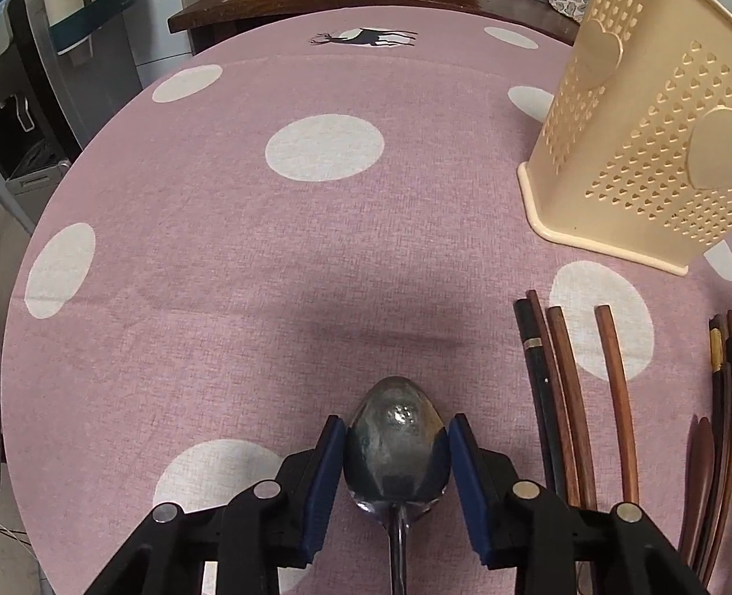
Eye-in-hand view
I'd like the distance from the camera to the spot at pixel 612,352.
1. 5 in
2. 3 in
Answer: 1.
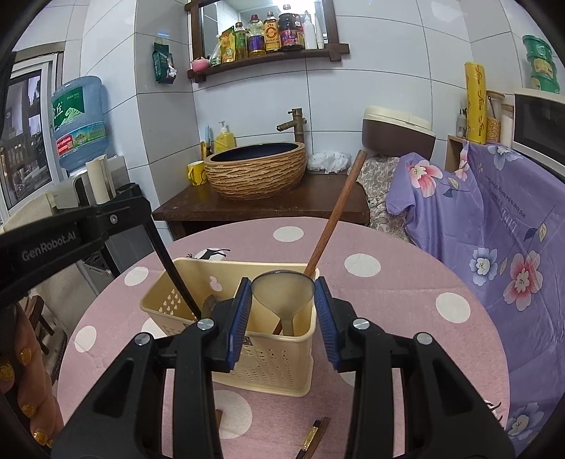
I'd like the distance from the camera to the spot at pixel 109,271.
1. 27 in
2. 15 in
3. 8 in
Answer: 1.
